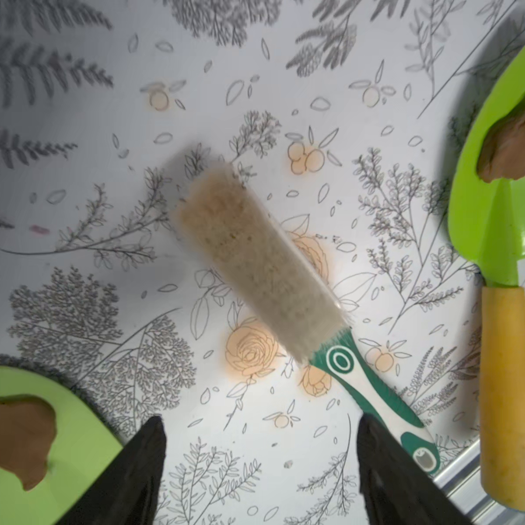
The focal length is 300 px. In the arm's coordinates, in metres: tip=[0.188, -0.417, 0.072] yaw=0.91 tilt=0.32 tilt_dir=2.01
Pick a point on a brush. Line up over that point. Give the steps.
Brush: pixel (256, 263)
Spot straight below the gripper: (241, 346)
Offset right in the picture ≈ 0.004 m
Offset up in the picture ≈ 0.046 m
Picture right, in the arm's axes = (cos(yaw), sin(yaw)) = (cos(0.91), sin(0.91)) = (0.614, 0.790)
Picture up, in the arm's axes = (-sin(yaw), cos(yaw)) = (-0.790, 0.614)
Move = offset right × picture right + offset up × picture up = 0.004 × (0.614, 0.790) + 0.046 × (-0.790, 0.614) = (-0.034, 0.031) m
Goal = tip + move = (0.188, -0.417) + (-0.034, 0.031) = (0.154, -0.386) m
Distance to move = √((-0.034)² + 0.031²) = 0.046 m
Lined up before moving (within 0.02 m)? 0.046 ≥ 0.02, so no
